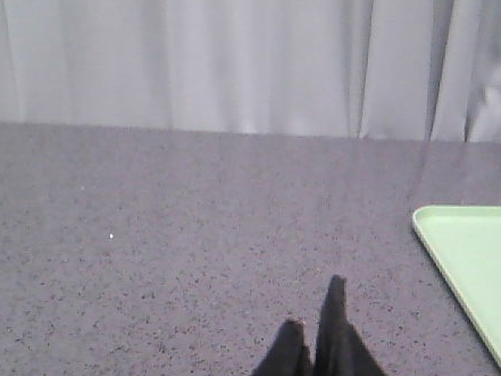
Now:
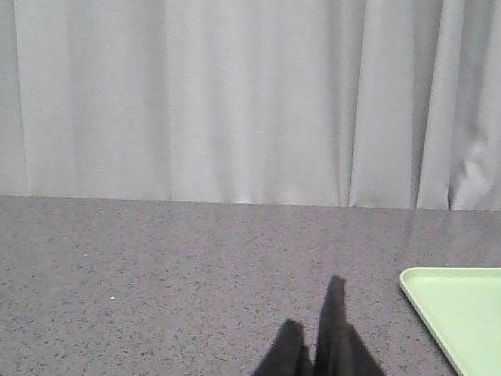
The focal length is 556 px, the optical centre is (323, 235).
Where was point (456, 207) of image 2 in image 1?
[473, 138]
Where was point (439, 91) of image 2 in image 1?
[460, 10]
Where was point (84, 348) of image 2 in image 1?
[82, 289]
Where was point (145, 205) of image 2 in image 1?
[145, 133]
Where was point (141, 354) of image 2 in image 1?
[141, 298]
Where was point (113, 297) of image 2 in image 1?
[111, 234]
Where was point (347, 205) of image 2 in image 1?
[357, 135]
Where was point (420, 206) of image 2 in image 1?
[435, 137]
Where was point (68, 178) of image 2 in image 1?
[62, 104]
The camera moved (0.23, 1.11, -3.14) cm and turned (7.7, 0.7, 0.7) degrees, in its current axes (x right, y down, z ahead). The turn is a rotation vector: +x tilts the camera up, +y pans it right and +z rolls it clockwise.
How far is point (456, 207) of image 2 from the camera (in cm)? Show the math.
Match in image 1: (473, 138)
Lens distortion: small
Corrected for the turn = (473, 138) rotated by (-7.7, -0.7, -0.7) degrees = (463, 212)
Disparity in x = 463 - 456 = 7 px, too small to triangulate
Estimated depth ≈ 89.6 cm
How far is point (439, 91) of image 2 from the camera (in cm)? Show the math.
Match in image 1: (460, 10)
Lens distortion: small
Corrected for the turn = (460, 10) rotated by (-7.7, -0.7, -0.7) degrees = (445, 92)
Disparity in x = 445 - 439 = 6 px, too small to triangulate
Estimated depth ≈ 80.3 cm
